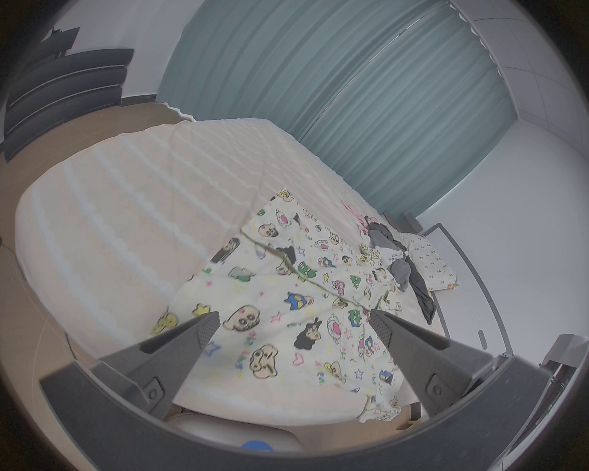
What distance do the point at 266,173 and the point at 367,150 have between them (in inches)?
51.98

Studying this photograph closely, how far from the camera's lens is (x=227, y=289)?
20.0cm

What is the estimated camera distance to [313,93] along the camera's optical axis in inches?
42.15

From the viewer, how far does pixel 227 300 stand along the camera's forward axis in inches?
7.50

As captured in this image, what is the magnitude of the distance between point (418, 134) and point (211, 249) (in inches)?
75.30

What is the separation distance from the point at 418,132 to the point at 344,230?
1.508 metres

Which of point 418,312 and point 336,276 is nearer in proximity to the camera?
point 336,276

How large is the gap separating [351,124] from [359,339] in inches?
62.30

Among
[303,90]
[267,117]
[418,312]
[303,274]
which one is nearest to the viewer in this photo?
[303,274]

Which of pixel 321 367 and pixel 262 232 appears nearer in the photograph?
pixel 321 367

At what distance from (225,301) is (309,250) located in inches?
9.29

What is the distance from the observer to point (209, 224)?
25.5cm

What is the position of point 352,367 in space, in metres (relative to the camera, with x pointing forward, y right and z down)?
(0.235, 0.112, 0.251)

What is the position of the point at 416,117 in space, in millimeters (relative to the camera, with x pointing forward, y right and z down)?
(1036, 1163, -1109)

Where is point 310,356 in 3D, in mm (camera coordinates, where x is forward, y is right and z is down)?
(210, 26, 189)

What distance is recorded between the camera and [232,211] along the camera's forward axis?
310 mm

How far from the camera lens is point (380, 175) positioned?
1486 millimetres

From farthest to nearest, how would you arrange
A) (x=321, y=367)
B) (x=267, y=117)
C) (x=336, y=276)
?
(x=267, y=117) → (x=336, y=276) → (x=321, y=367)

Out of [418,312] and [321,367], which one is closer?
[321,367]

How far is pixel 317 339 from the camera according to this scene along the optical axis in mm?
238

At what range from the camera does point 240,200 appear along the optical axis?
34.6cm

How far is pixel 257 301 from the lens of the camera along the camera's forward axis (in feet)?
0.709

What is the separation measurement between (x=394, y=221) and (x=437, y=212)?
555mm
